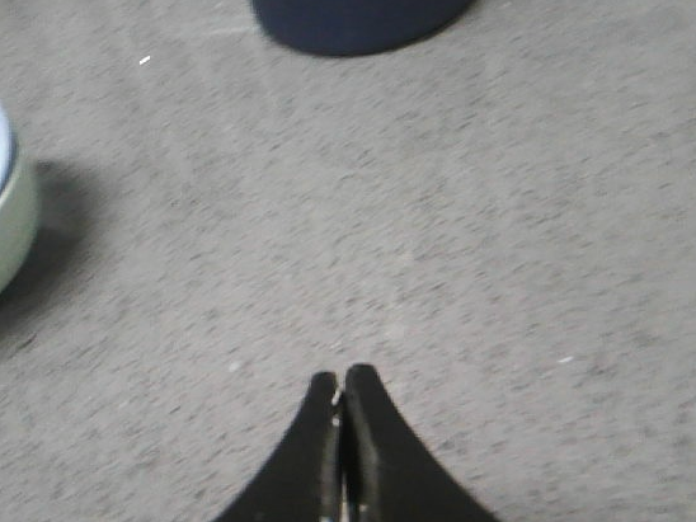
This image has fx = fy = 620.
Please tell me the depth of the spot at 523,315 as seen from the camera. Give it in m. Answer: 0.257 m
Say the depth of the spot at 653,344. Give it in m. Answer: 0.241 m
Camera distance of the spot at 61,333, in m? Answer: 0.290 m
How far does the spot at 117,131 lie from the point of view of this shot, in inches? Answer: 15.0 in
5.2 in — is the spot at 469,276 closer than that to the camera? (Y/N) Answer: N
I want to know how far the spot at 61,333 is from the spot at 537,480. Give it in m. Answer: 0.214 m
